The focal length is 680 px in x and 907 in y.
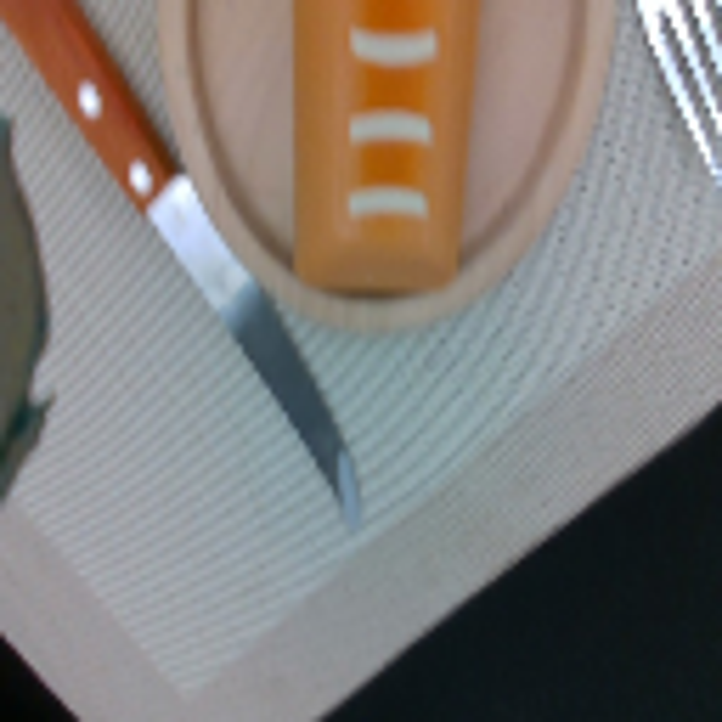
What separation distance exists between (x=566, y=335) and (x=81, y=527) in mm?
206

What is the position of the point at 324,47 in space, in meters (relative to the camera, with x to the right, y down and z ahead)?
(-0.010, -0.068, 0.196)

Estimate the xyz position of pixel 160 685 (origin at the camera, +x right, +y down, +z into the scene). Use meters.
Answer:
(-0.093, 0.111, 0.322)

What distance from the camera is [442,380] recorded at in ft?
0.85

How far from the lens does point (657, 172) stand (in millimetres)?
230

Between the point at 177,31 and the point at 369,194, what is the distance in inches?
2.78

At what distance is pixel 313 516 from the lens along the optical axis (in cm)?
28.4

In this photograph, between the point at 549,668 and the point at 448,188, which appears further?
the point at 549,668

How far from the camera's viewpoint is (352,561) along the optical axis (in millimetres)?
290

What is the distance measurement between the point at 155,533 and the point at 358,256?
0.14 metres

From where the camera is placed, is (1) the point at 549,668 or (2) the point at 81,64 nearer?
(2) the point at 81,64

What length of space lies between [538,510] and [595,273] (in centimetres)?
7.6

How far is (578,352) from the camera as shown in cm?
25.1

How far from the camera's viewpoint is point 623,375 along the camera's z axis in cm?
25.3

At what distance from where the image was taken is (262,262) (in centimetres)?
23.0

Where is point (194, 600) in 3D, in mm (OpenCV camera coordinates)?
(-73, 77, 303)

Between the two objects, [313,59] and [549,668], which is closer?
[313,59]

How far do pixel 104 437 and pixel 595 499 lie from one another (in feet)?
0.64

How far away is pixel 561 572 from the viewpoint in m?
0.29

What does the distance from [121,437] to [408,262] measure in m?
0.14

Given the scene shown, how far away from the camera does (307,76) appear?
202 mm
